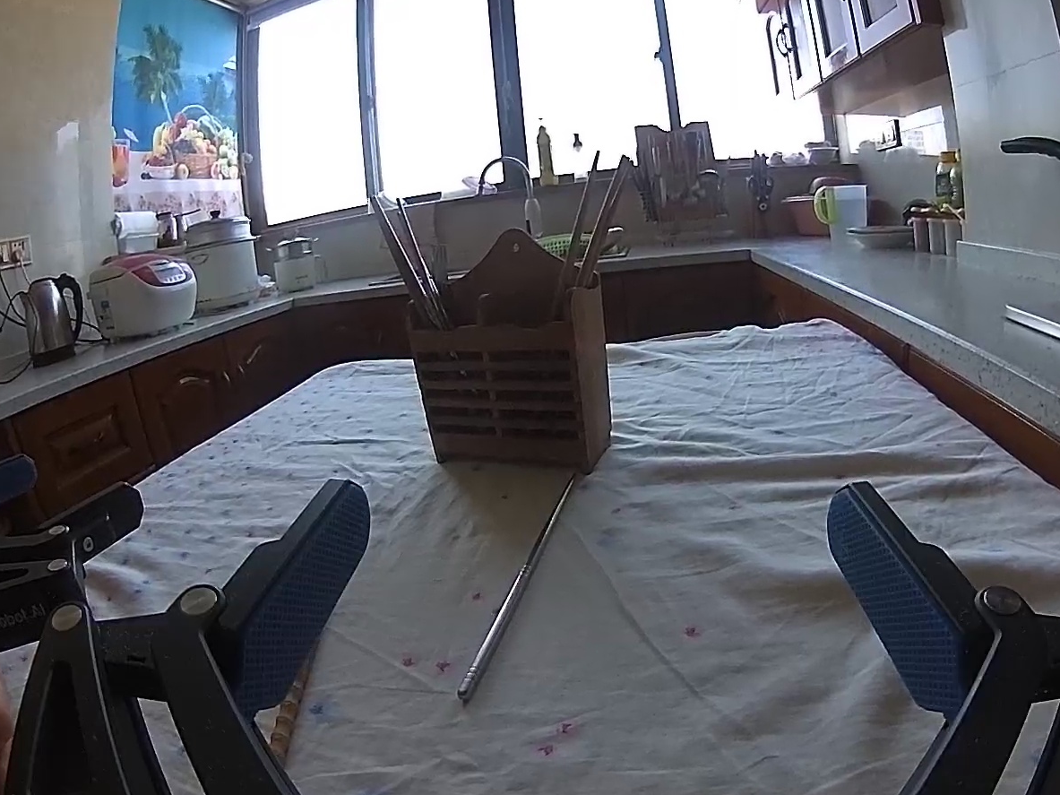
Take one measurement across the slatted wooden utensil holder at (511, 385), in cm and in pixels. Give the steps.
True size ≈ 18.6 cm
Edges: (499, 239), (516, 462)
Size in pixels = sqrt((516 - 499)^2 + (462 - 239)^2) = 224 px
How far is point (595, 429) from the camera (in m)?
0.424
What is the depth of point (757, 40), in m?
1.958
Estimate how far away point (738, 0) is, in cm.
176.7
